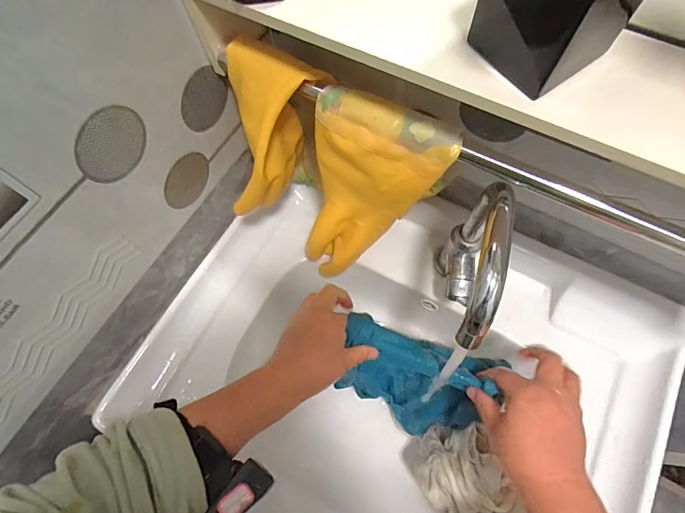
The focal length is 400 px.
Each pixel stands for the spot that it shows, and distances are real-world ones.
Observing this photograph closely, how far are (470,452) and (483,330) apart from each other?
223 millimetres

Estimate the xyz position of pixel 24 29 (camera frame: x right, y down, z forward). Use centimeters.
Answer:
(-20.4, -14.5, 25.7)

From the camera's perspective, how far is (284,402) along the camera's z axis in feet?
1.248

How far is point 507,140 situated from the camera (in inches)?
17.44

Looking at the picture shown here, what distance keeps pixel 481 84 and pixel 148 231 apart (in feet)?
1.217

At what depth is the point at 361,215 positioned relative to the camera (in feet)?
1.564

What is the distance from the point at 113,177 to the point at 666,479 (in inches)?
61.23

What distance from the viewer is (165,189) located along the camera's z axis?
44.3 cm

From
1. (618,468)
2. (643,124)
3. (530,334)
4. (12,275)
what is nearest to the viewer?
(643,124)

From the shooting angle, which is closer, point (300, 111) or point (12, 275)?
point (12, 275)

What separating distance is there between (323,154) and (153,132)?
6.60 inches

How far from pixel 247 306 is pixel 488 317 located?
362 mm

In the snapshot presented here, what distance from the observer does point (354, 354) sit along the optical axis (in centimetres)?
44.5

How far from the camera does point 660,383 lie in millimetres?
498

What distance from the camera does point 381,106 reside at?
0.362m

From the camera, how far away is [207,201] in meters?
0.528

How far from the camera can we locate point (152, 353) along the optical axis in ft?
1.760

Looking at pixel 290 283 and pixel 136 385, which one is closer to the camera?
pixel 136 385

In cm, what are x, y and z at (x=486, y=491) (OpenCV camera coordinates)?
(16.6, 27.1, 46.2)

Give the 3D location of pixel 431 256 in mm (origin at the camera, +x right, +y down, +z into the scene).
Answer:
(133, -1, 602)

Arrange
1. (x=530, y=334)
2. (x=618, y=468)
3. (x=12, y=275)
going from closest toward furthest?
(x=12, y=275), (x=618, y=468), (x=530, y=334)

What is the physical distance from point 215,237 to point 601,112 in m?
0.484

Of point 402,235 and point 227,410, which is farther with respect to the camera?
point 402,235
